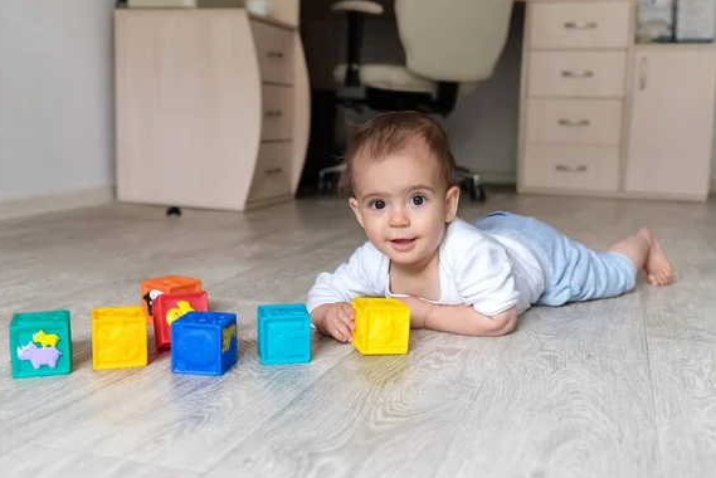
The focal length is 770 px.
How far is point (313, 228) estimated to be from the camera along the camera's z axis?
6.93 ft

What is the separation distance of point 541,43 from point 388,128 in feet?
8.02

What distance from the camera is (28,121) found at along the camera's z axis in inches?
85.7

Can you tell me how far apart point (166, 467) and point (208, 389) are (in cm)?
19

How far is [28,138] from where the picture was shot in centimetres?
218

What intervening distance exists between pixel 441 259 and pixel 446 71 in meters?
1.74

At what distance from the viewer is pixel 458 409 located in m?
0.78

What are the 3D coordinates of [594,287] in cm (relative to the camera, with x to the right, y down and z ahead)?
(40, 8, 129)

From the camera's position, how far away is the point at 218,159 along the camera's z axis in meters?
2.44

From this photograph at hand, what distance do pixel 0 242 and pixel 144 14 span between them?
99 cm

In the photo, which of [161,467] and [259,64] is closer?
[161,467]

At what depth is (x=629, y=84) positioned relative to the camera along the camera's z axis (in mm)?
3161

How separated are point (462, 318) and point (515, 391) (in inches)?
8.6

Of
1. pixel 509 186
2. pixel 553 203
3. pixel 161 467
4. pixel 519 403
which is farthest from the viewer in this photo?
pixel 509 186

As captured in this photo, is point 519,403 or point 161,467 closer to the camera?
point 161,467

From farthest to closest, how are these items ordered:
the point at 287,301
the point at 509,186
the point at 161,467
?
1. the point at 509,186
2. the point at 287,301
3. the point at 161,467

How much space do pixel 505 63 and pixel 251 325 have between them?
2897mm

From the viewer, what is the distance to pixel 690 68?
3106 millimetres

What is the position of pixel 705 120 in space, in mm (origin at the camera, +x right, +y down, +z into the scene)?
(1405, -481, 3124)

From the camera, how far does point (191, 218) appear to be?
226cm

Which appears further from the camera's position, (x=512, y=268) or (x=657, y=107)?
(x=657, y=107)

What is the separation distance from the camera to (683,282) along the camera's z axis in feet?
4.83

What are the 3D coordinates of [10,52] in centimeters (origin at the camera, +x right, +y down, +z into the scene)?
(-94, -50, 209)
